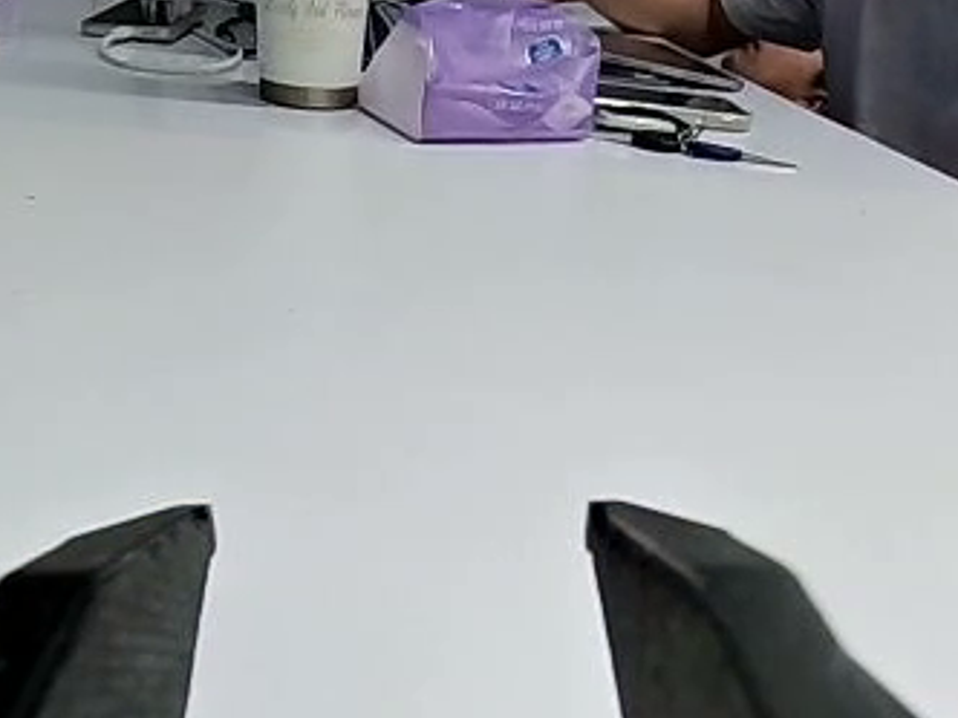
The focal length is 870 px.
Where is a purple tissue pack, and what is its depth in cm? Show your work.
Location: (471, 64)
Endpoints: (370, 67), (598, 67)
Span in pixels = 598 − 370 = 228 px
Actual span ≈ 13.2 cm
Depth = focal length × actual span / span in pixels = 870 × 13.2 / 228 = 50.4 cm
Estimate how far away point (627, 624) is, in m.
0.091
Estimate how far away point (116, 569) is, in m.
0.076
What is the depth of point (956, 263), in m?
0.419
